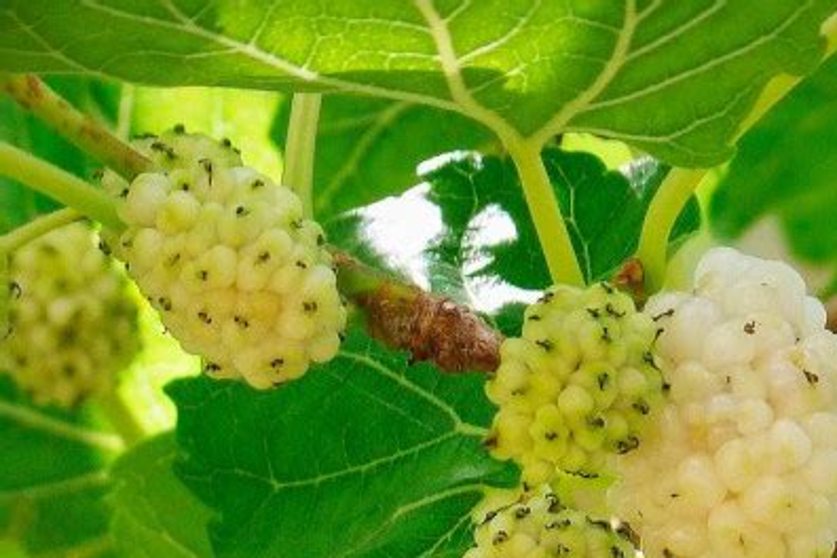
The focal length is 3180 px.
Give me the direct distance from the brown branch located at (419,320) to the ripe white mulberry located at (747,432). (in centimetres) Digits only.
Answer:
2.9
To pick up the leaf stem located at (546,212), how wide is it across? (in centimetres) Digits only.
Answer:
0.2
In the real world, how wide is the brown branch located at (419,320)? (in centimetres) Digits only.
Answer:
0.5
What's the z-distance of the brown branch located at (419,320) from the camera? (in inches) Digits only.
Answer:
9.2
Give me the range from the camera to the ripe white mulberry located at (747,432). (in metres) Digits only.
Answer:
0.219
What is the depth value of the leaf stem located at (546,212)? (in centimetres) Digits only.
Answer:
24.2
